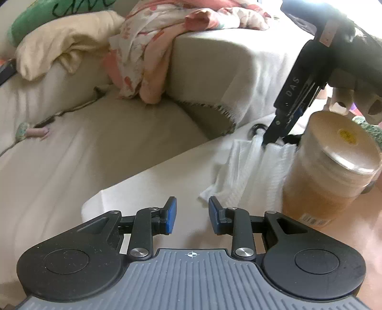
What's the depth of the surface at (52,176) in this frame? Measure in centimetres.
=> Its depth is about 32.1 centimetres.
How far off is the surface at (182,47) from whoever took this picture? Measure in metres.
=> Depth: 0.331 metres.
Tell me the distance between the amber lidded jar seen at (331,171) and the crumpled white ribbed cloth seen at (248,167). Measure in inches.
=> About 3.9 inches apart.
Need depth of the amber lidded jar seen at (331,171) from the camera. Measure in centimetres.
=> About 9.1 centimetres.
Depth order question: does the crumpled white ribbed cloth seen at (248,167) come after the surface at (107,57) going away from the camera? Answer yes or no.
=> No
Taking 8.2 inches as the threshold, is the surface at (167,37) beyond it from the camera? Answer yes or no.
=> Yes
